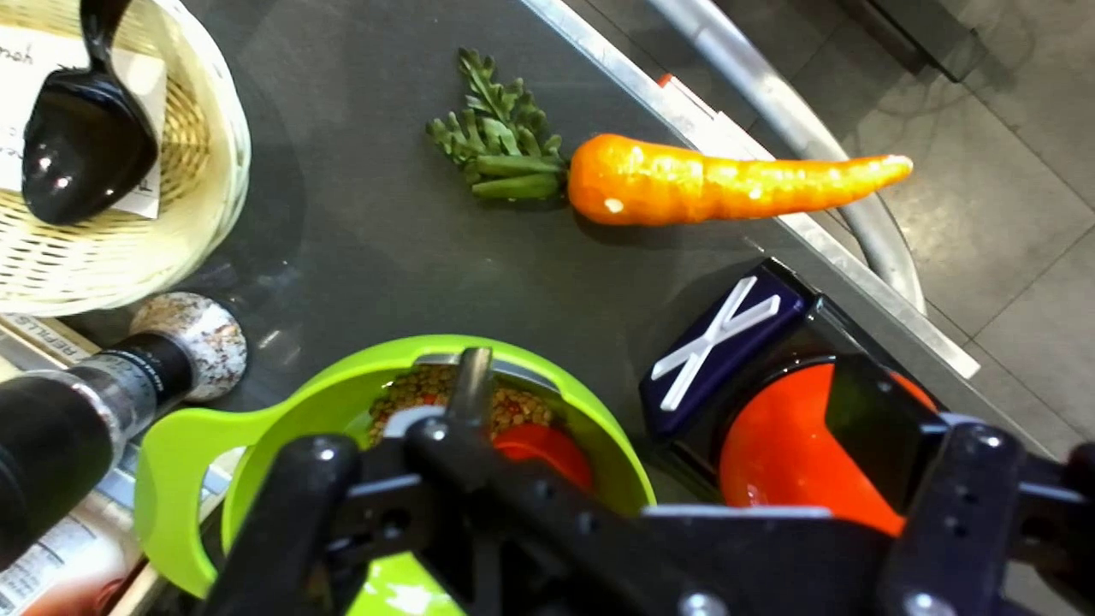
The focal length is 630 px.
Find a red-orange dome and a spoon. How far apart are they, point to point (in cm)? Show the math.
Red-orange dome: pixel (787, 445), depth ≈ 23.1 cm
Spoon: pixel (85, 153), depth ≈ 27.8 cm
Difference across the image ≈ 31.7 cm
Depth difference = 27.8 - 23.1 = 4.7 cm
Straight-line distance = √(difference across the image² + depth difference²) = √(31.7² + 4.7²) = 32.0 cm
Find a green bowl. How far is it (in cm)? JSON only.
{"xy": [593, 410], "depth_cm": 25.6}
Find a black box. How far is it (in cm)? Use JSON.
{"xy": [726, 342], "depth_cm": 27.8}
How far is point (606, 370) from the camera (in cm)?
34.2
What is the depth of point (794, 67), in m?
1.117
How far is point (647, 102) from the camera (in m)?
0.301
